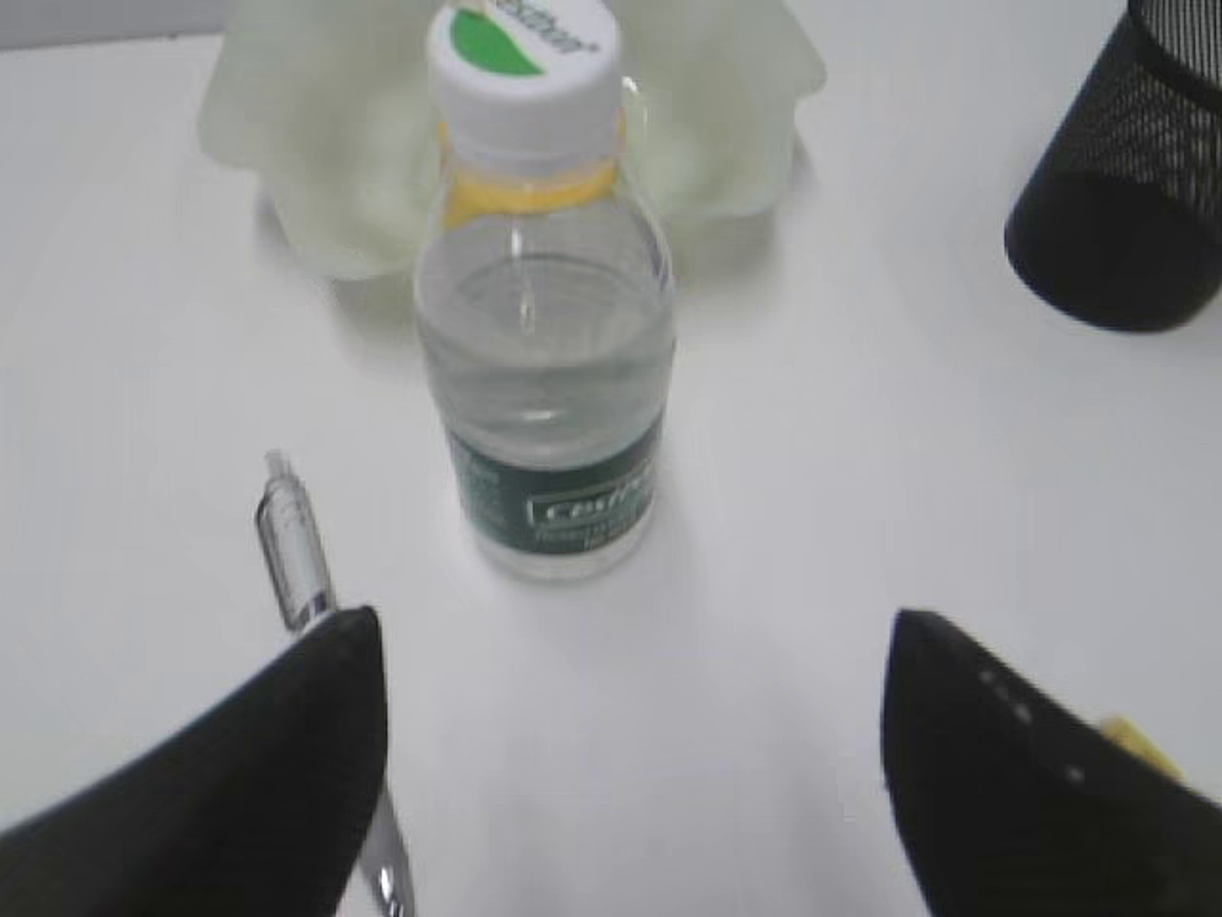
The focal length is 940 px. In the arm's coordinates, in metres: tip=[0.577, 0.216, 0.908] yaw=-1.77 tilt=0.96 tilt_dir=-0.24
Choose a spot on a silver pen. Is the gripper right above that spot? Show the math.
Silver pen: at (296, 554)
Going straight down, the gripper lands at: (589, 869)
Gap right in the picture: about -0.087 m
Gap up in the picture: about 0.081 m
Picture right, in the arm's axes = (cos(yaw), sin(yaw)) = (cos(-1.77), sin(-1.77)) = (-0.198, -0.980)
Picture up, in the arm's axes = (-sin(yaw), cos(yaw)) = (0.980, -0.198)
Move = gap right * picture right + gap up * picture up = -0.087 * (-0.198, -0.980) + 0.081 * (0.980, -0.198) = (0.097, 0.069) m
New position = tip + move = (0.577, 0.216) + (0.097, 0.069) = (0.674, 0.285) m
Length of the move = sqrt(0.097^2 + 0.069^2) = 0.119 m
Lined up (within 0.02 m)? 0.119 >= 0.02, so no
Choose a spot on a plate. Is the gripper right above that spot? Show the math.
Plate: at (764, 115)
Going straight down, the gripper lands at: (589, 869)
Gap right in the picture: about 0.055 m
Gap up in the picture: about 0.246 m
Picture right, in the arm's axes = (cos(yaw), sin(yaw)) = (cos(-1.77), sin(-1.77)) = (-0.198, -0.980)
Picture up, in the arm's axes = (-sin(yaw), cos(yaw)) = (0.980, -0.198)
Move = gap right * picture right + gap up * picture up = 0.055 * (-0.198, -0.980) + 0.246 * (0.980, -0.198) = (0.230, -0.103) m
New position = tip + move = (0.577, 0.216) + (0.230, -0.103) = (0.807, 0.113) m
Length of the move = sqrt(0.230^2 + (-0.103)^2) = 0.252 m
Lined up (within 0.02 m)? 0.252 >= 0.02, so no
